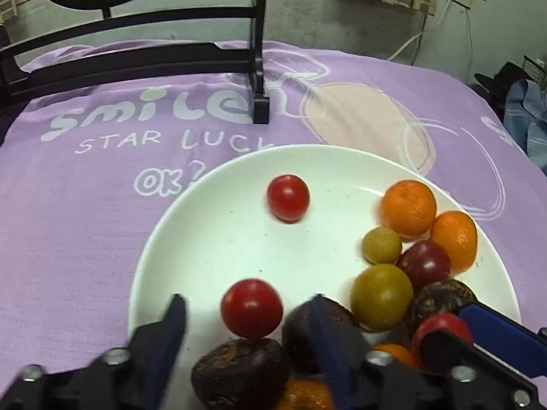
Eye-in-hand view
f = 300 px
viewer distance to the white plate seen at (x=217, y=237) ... 19.1 cm
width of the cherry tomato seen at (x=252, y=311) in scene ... 2.7 cm
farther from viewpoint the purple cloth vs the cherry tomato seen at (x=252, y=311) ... the purple cloth
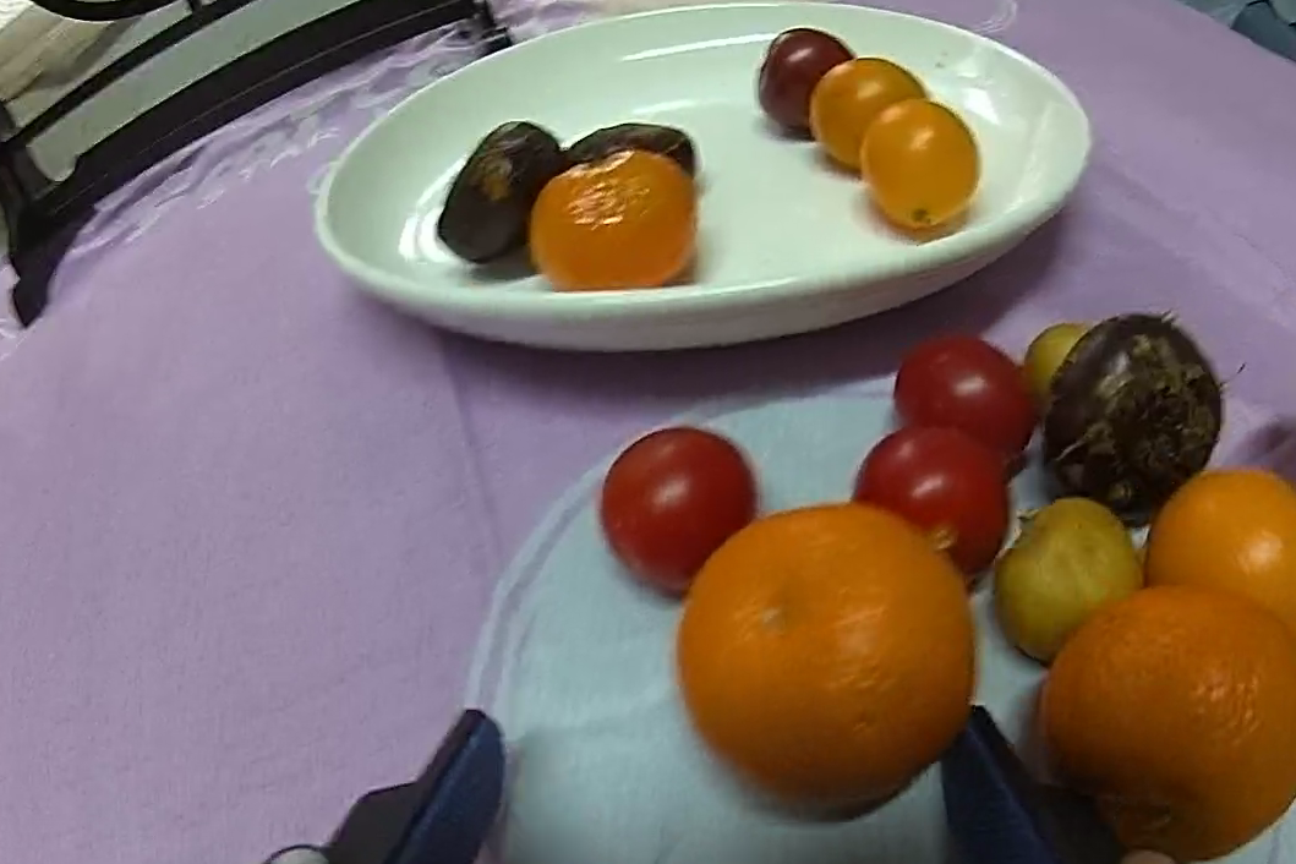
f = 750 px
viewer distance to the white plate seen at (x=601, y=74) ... 28.7 cm
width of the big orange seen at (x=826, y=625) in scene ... 4.4 cm
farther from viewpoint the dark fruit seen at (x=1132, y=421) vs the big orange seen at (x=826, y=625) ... the dark fruit
